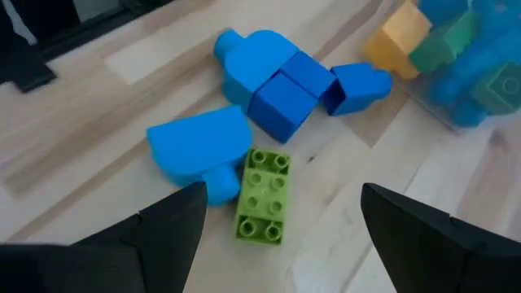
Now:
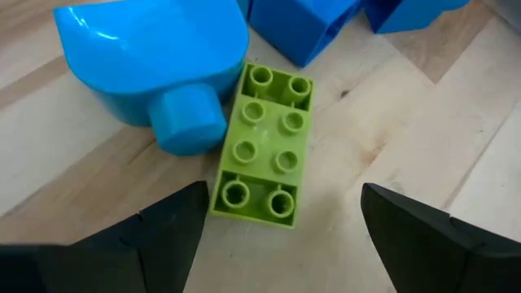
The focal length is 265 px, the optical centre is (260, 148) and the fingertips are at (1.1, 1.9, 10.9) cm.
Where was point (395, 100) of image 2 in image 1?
[344, 160]
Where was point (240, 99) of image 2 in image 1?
[247, 171]
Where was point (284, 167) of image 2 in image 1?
[275, 210]
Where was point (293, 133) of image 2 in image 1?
[278, 189]
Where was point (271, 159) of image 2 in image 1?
[267, 206]
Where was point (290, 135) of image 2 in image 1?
[277, 191]
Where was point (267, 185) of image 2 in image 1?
[265, 222]
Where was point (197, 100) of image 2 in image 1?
[223, 175]
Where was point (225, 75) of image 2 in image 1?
[238, 159]
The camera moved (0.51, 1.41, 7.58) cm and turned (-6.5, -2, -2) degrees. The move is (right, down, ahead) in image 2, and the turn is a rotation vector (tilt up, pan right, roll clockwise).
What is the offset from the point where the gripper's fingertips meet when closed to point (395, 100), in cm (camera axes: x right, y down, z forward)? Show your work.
In image 1: (344, 160)
Lens distortion: small
Corrected for the turn = (344, 160) rotated by (6.5, 2, 2) degrees = (354, 133)
Disparity in x = 354 - 395 = -41 px
Pixels from centre = 354 - 260 = 94 px
Depth = (focal length × move right - pixels from centre × move ahead) / disparity = (265 × 0.51 - 94 × 7.58) / (-41) = (135.15 - 712.52) / (-41) = -577.37 / (-41) = 14.1 cm
Right of the camera = (x - centre x) × depth / focal length = (395 - 260) × 14.1 / 265 = 7.2 cm
Down from the camera = (y - centre y) × depth / focal length = (100 - 148) × 14.1 / 265 = -2.6 cm
From the fingertips = (right, down, depth) - fingertips = (7.2, -2.6, 14.1) - (1.1, 1.9, 10.9) = (6.1, -4.5, 3.2) cm
Would closing now pinch that exact spot? no
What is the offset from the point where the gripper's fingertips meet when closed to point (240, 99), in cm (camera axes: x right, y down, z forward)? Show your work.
In image 1: (247, 171)
Lens distortion: small
Corrected for the turn = (247, 171) rotated by (6.5, 2, 2) degrees = (256, 141)
Disparity in y = 141 - 99 = 42 px
Pixels from centre = 141 - 148 = -7 px
Depth = (focal length × move down - pixels from centre × move ahead) / disparity = (265 × 1.41 - (-7) × 7.58) / 42 = (373.65 - (-53.06)) / 42 = 426.71 / 42 = 10.2 cm
Right of the camera = (x - centre x) × depth / focal length = (240 - 260) × 10.2 / 265 = -0.8 cm
Down from the camera = (y - centre y) × depth / focal length = (99 - 148) × 10.2 / 265 = -1.9 cm
From the fingertips = (right, down, depth) - fingertips = (-0.8, -1.9, 10.2) - (1.1, 1.9, 10.9) = (-1.9, -3.8, -0.7) cm
Would closing now pinch that exact spot? no
